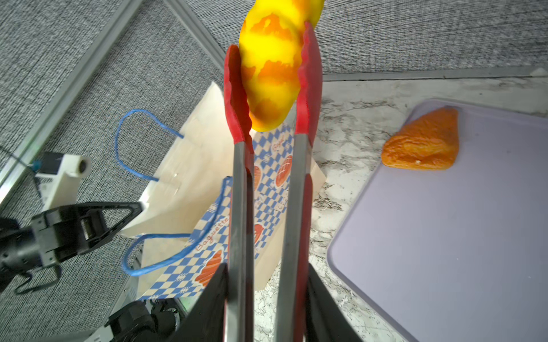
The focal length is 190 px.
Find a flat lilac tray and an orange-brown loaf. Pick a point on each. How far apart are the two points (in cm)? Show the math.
Flat lilac tray: at (444, 237), depth ~ 30.8 cm
Orange-brown loaf: at (423, 145), depth ~ 33.5 cm
Gap across the image ~ 14.2 cm
Depth gap = 33.5 - 30.8 = 2.7 cm
Straight-line distance = sqrt(gap across the image**2 + depth gap**2) = sqrt(14.2**2 + 2.7**2) = 14.5 cm
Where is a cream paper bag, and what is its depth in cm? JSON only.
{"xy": [190, 166], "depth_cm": 34.8}
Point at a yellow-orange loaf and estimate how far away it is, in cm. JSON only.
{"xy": [273, 73], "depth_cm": 10.9}
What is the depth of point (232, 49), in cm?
11.4
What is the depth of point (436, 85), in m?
0.41
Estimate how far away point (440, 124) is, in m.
0.34
